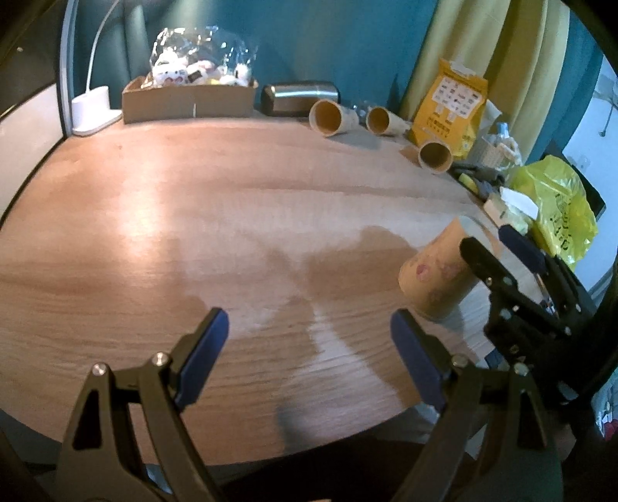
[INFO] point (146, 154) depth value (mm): 246
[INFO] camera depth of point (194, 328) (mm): 139
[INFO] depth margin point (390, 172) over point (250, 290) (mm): 201
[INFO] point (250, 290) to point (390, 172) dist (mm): 318
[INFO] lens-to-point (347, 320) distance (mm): 174
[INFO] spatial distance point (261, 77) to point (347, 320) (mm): 525
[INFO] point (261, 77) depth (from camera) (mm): 424
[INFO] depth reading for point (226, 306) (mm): 157
